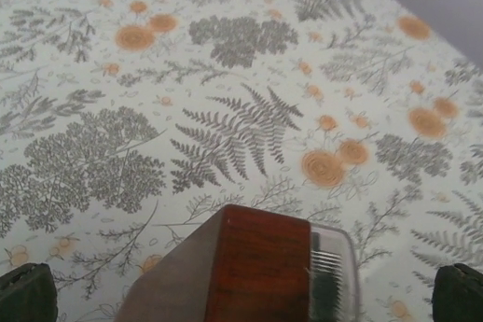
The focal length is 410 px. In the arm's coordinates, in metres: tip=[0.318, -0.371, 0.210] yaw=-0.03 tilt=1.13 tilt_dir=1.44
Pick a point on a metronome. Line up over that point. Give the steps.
Metronome: pixel (245, 299)
Going straight down, the gripper lands at: (244, 287)
Gap right in the picture ≈ 0.001 m
Gap up in the picture ≈ -0.002 m
Picture right, in the arm's axes = (cos(yaw), sin(yaw)) = (cos(-0.03), sin(-0.03)) = (1.000, -0.030)
Picture up, in the arm's axes = (-sin(yaw), cos(yaw)) = (0.030, 1.000)
Move = gap right * picture right + gap up * picture up = 0.001 * (1.000, -0.030) + (-0.002) * (0.030, 1.000) = (0.001, -0.002) m
Goal = tip + move = (0.318, -0.371) + (0.001, -0.002) = (0.319, -0.373) m
Length of the move = sqrt(0.001^2 + (-0.002)^2) = 0.002 m
Already lined up (within 0.02 m)? 0.002 < 0.02, so yes
